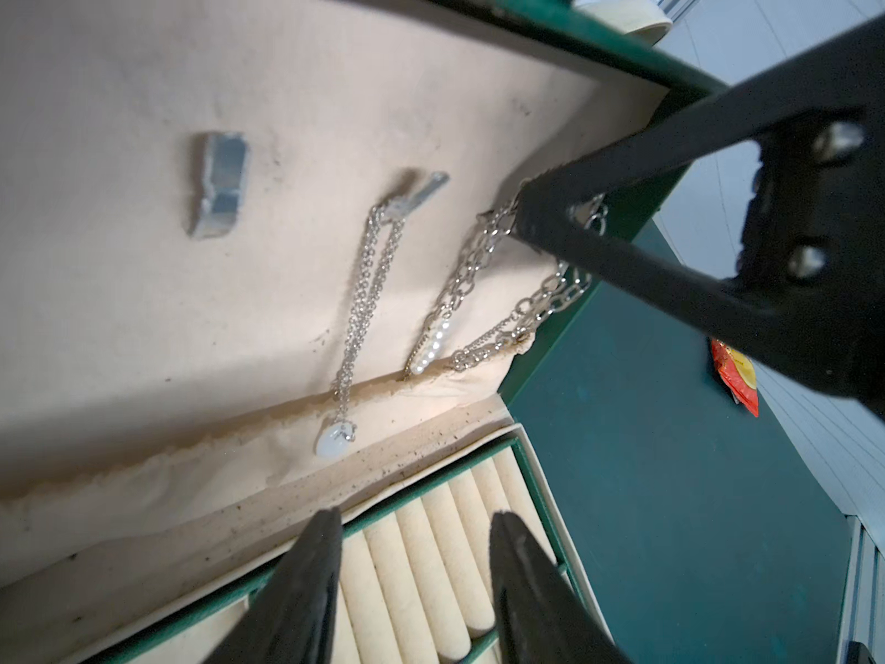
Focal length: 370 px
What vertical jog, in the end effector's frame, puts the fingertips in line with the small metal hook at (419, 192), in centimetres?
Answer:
Shift 7.2 centimeters up.
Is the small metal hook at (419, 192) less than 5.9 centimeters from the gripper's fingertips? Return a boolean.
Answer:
False
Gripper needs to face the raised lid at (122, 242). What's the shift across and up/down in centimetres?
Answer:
It needs 5.6 centimeters left and 6.9 centimeters up.
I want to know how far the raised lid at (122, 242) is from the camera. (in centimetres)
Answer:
That's 7.0 centimeters.
